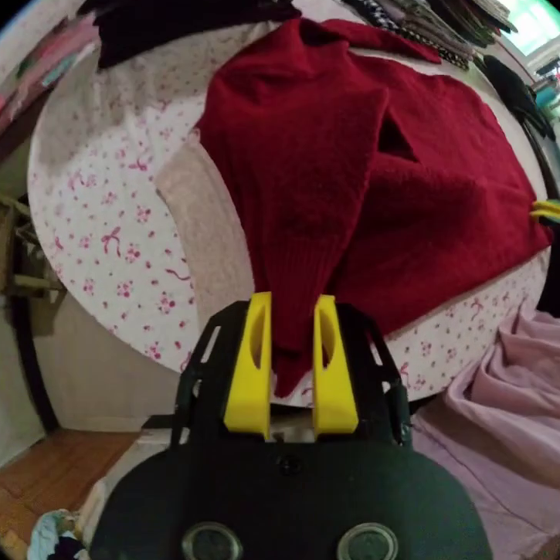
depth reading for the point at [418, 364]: 17.8 cm
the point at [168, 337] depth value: 16.1 cm
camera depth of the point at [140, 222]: 16.7 cm
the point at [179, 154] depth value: 17.5 cm
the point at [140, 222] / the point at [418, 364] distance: 29.3 cm
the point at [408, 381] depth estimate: 17.5 cm
